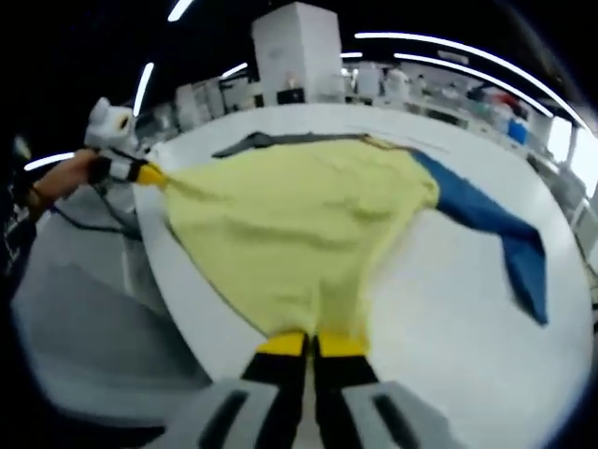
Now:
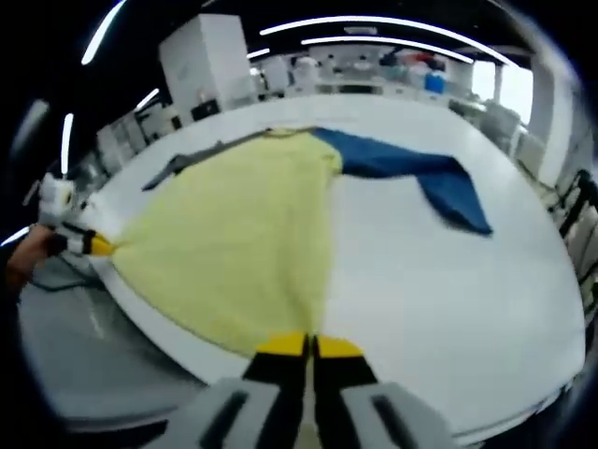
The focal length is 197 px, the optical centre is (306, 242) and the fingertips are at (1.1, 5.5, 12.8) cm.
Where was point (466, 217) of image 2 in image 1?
[532, 299]
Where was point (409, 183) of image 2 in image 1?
[492, 241]
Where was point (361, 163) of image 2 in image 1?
[455, 203]
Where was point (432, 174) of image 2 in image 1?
[515, 240]
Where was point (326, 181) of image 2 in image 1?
[415, 207]
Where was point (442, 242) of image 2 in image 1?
[499, 313]
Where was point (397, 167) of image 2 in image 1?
[487, 221]
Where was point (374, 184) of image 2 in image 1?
[458, 229]
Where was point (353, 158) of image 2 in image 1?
[449, 196]
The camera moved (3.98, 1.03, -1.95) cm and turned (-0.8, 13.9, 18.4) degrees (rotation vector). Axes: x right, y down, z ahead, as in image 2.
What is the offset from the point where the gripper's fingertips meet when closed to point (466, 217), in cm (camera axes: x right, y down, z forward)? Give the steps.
Same point in image 1: (532, 299)
Lens distortion: too large to triangulate
Depth ~ 15.9 cm
Right of the camera ~ 17.2 cm
Down from the camera ~ -2.7 cm
From the fingertips = (right, down, depth) - fingertips = (17.2, -2.7, 15.9) - (1.1, 5.5, 12.8) = (16.1, -8.2, 3.1) cm
If I closed now, would that point be between the fingertips? no
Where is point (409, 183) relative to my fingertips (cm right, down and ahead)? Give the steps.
Same point in image 1: (492, 241)
Lens distortion: too large to triangulate
Depth ~ 21.8 cm
Right of the camera ~ 13.1 cm
Down from the camera ~ -7.5 cm
From the fingertips = (right, down, depth) - fingertips = (13.1, -7.5, 21.8) - (1.1, 5.5, 12.8) = (12.0, -13.0, 9.0) cm
If I closed now, would that point be between the fingertips? no
